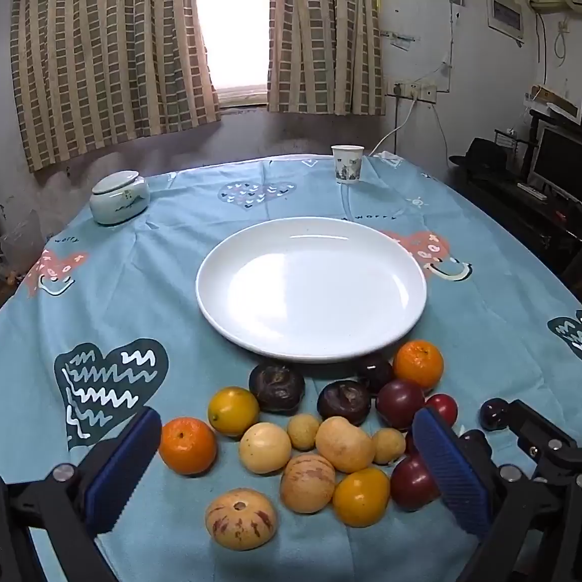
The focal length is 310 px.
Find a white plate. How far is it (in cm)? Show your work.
Pixel: (293, 289)
Endpoints: (195, 289), (426, 289)
Size in the image = 426 − 195 = 231 px
Physical size ≈ 25.1 cm
Distance from the camera = focal length × physical size / size in the image = 310 × 25.1 / 231 = 33.7 cm
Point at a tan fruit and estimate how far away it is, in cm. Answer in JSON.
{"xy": [240, 518], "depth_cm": 15.6}
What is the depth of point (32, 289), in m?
0.38
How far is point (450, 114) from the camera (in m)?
1.08
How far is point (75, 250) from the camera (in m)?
0.47
